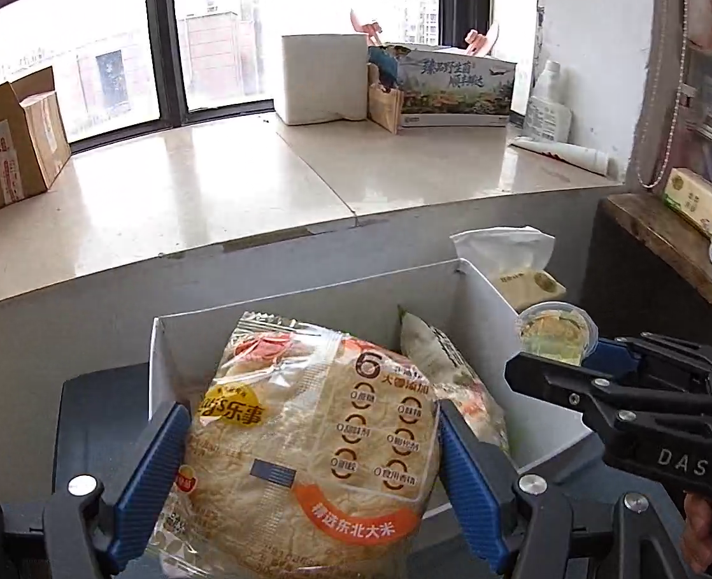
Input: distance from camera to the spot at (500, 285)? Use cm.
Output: 40.3 cm.
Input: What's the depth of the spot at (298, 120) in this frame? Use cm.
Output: 68.2 cm.
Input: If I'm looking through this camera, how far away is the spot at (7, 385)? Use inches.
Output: 12.7 in.
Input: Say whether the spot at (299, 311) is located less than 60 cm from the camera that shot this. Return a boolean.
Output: True
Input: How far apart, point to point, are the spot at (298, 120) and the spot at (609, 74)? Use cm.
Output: 60.8 cm.
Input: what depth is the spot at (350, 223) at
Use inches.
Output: 16.2 in.
